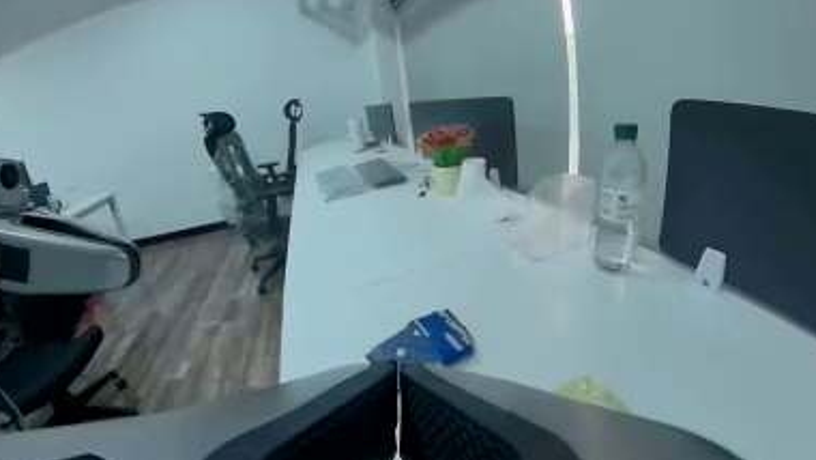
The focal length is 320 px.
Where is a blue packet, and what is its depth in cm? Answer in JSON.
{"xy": [421, 340], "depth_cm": 36.6}
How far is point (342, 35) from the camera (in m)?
3.018
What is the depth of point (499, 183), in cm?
85.4
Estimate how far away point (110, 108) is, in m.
2.532
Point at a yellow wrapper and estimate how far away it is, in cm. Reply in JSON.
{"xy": [591, 394], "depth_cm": 25.8}
